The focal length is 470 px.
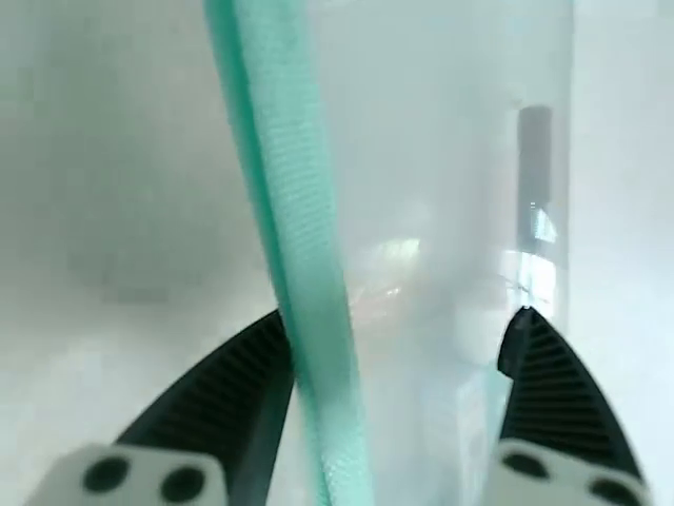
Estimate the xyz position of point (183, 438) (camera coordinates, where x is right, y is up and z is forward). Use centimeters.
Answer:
(-2.9, -3.3, 8.5)

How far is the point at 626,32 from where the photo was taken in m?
0.240

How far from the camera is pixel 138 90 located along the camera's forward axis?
0.117 metres

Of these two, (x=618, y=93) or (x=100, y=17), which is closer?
(x=100, y=17)

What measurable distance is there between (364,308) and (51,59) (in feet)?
0.378

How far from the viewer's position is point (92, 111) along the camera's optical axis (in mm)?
112

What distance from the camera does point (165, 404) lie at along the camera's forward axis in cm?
9.1

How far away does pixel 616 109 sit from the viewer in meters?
0.244

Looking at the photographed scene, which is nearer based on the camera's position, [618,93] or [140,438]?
[140,438]

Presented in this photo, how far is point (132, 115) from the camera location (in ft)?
0.382

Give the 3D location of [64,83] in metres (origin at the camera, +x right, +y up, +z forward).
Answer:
(-0.064, 0.038, 0.108)

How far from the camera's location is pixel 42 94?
10.6 cm

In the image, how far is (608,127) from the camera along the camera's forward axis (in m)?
0.241

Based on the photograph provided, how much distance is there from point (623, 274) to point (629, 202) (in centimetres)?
4.0

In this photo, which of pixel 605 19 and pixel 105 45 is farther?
pixel 605 19

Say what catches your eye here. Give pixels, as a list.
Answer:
- green zip band (284, 210)
- pouch (421, 158)
- grey stick (534, 137)
